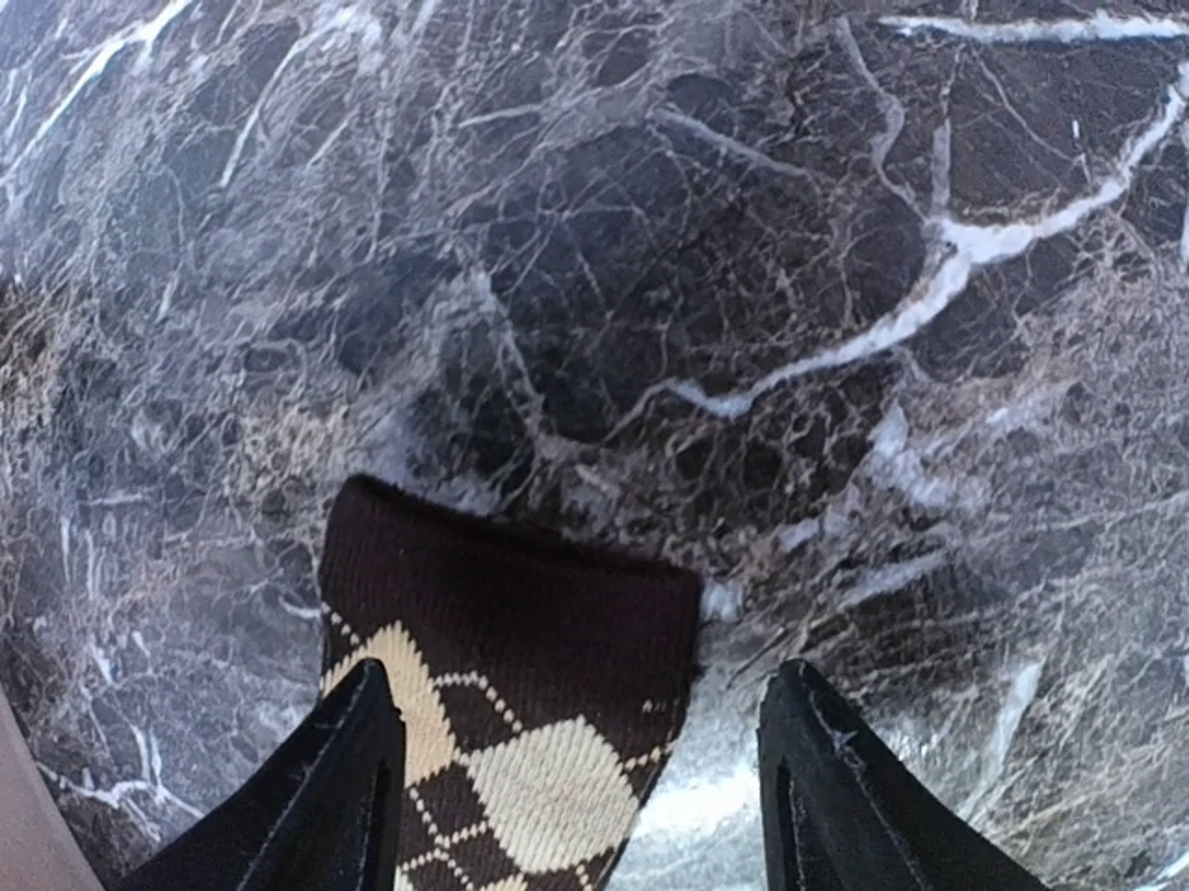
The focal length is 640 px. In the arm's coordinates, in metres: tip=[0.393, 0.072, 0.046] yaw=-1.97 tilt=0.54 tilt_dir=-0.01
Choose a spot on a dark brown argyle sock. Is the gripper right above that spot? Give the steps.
Dark brown argyle sock: at (534, 650)
Going straight down, the gripper lands at: (625, 597)
Error right in the image ≈ -0.016 m
Error up in the image ≈ -0.010 m
Image right, in the arm's axes = (cos(yaw), sin(yaw)) = (cos(-1.97), sin(-1.97)) = (-0.389, -0.921)
Image up, in the arm's axes = (-sin(yaw), cos(yaw)) = (0.921, -0.389)
Move = error right * image right + error up * image up = -0.016 * (-0.389, -0.921) + (-0.010) * (0.921, -0.389) = (-0.003, 0.019) m
Target = tip + move = (0.393, 0.072) + (-0.003, 0.019) = (0.390, 0.091) m
Length of the move = sqrt((-0.003)^2 + 0.019^2) = 0.019 m
Lined up (within 0.02 m)? 0.019 < 0.02, so yes
